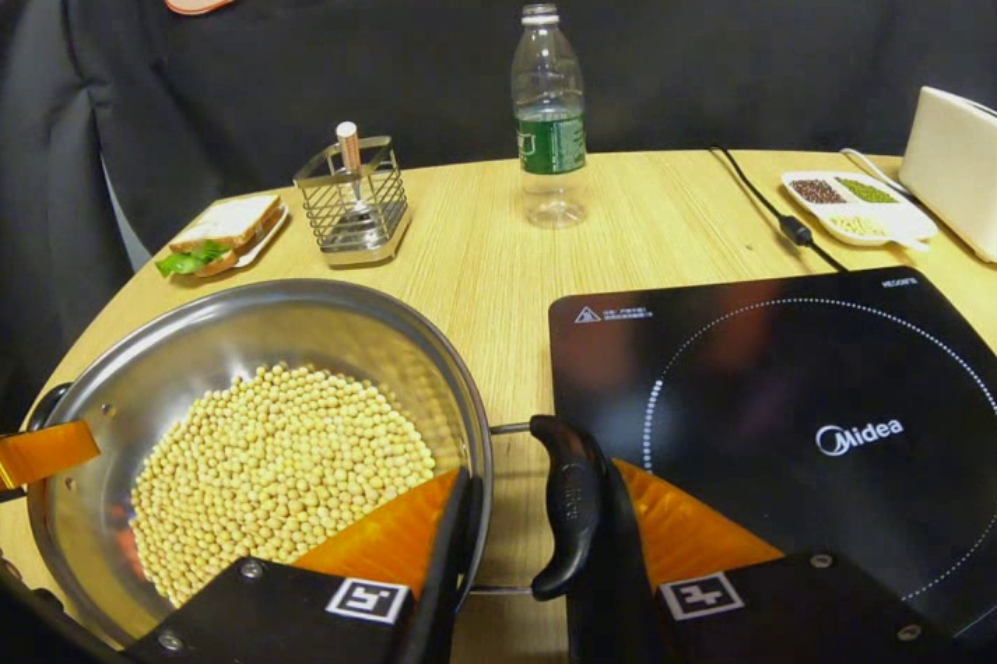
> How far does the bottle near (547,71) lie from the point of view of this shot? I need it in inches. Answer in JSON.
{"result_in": 14}
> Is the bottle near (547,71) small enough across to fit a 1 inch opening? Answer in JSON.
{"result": false}
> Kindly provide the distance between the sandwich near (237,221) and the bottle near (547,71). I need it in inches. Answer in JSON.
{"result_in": 15}
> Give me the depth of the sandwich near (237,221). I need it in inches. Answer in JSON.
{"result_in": 17}
